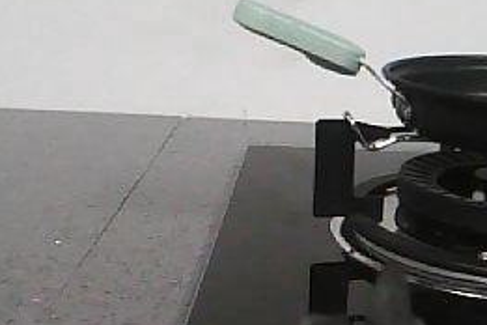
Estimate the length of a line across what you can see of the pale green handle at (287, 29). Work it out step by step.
Actual size ≈ 6.3 cm
Edge pixels: (236, 4), (360, 66)
Apparent size = √((360 − 236)² + (66 − 4)²) = 139 px
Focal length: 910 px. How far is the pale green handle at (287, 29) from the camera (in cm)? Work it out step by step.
Distance = focal length × actual size ÷ apparent size = 910 × 6.3 ÷ 139 = 41.2 cm
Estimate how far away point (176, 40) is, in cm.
71.8
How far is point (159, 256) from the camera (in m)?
0.449
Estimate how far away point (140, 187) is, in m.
0.557
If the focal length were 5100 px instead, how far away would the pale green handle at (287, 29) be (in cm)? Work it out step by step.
Distance = focal length × actual size ÷ apparent size = 5100 × 6.3 ÷ 139 = 231.2 cm
